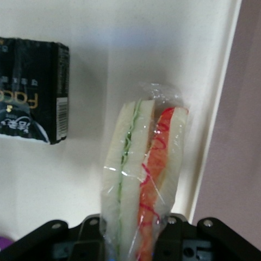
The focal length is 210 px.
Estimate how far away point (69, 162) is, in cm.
18.4
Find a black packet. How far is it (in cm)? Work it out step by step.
Pixel: (23, 89)
Endpoints: (23, 137), (25, 39)
Size in pixels = sqrt((25 - 23)**2 + (137 - 39)**2) = 98 px
Real size ~ 6.7 cm
Distance = focal length * real size / size in pixels = 210 * 6.7 / 98 = 14.4 cm
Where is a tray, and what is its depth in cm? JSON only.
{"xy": [155, 49], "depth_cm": 16.5}
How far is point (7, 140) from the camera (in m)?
0.182
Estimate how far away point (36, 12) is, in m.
0.161
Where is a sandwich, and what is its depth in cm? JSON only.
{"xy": [139, 174], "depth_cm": 11.4}
